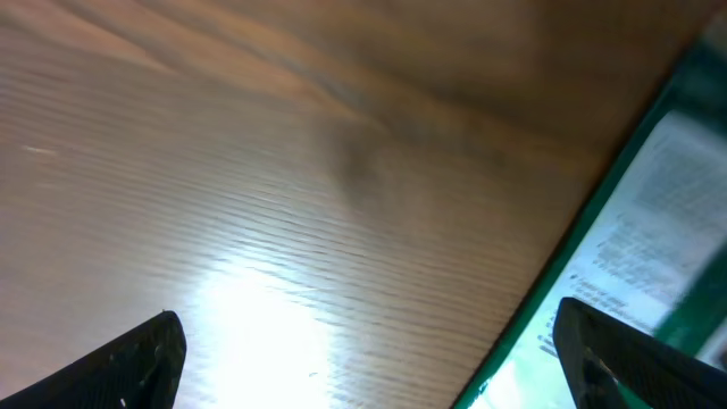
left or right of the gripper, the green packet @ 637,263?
It's right for the green packet @ 637,263.
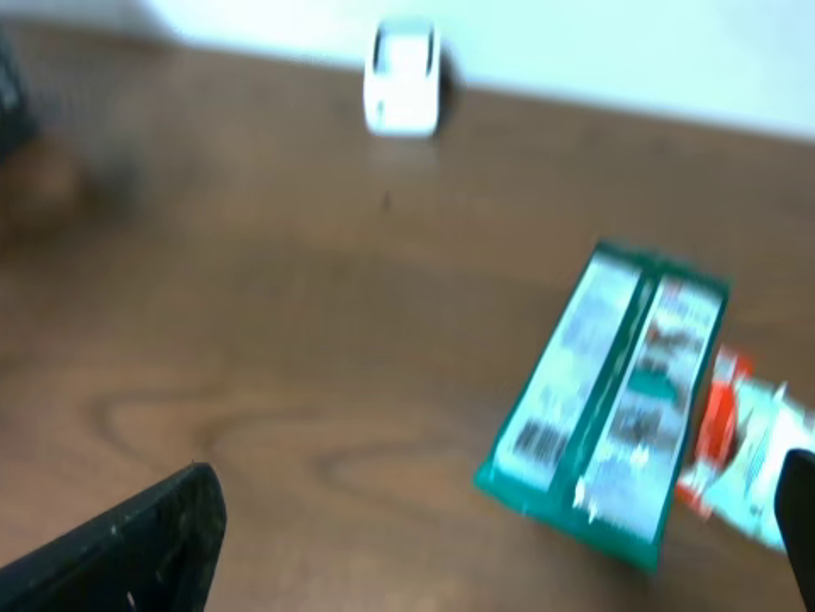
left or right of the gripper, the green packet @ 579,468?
It's right for the green packet @ 579,468.
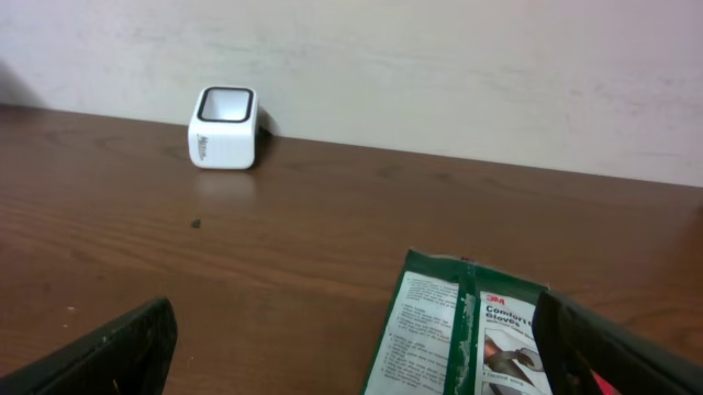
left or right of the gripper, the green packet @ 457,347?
It's right for the green packet @ 457,347.
